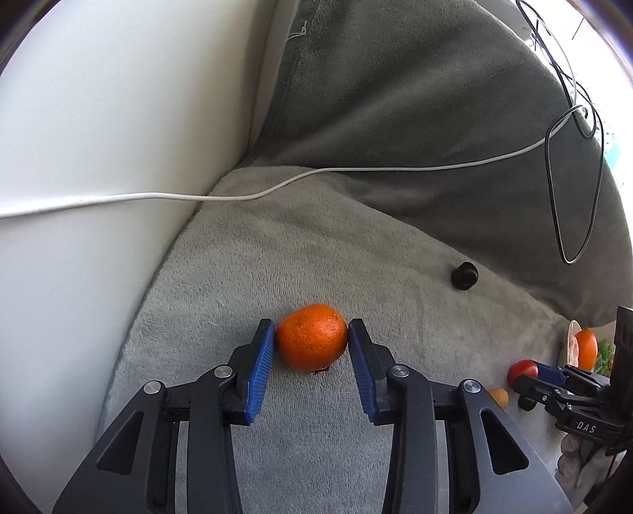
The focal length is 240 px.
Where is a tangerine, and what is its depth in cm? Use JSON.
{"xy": [313, 342], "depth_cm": 10.8}
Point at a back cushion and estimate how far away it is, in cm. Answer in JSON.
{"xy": [415, 99], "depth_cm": 13.5}
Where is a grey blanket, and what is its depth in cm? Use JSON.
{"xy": [316, 245], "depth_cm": 16.3}
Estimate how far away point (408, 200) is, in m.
0.216
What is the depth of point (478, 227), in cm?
21.7
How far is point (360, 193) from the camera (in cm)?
21.3
